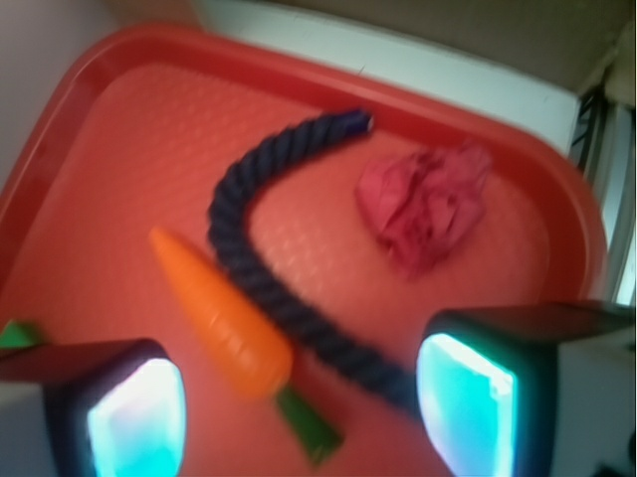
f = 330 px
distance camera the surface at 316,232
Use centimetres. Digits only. 15.9
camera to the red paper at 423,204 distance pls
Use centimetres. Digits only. 11.9
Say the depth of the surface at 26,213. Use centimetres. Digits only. 18.5
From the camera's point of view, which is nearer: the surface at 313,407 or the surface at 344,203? surface at 313,407
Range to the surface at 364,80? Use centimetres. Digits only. 15.4
